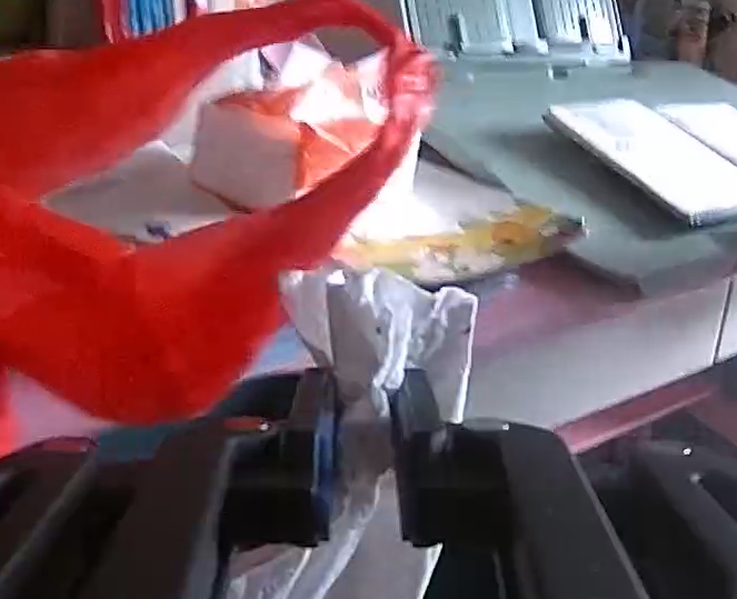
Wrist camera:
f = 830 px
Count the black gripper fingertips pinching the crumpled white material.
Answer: Two
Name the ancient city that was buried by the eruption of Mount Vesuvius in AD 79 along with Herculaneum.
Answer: Pompeii
Is it the case that the spot at (165, 303) lies farther from the camera than the white-and-orange tissue box at (261, 138)?
Answer: No.
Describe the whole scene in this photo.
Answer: A black gripper holds a crumpled, whitish piece of thin material in front of a cluttered tabletop. A bright red, looped, bag-like item fills much of the left side, with a white-and-orange box behind it. On the right, a flat white object rests on a grey-green surface.
Under 20 centimetres from the camera, the spot at (534, 198)?
Answer: No.
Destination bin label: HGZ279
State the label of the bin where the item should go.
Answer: HGZ279
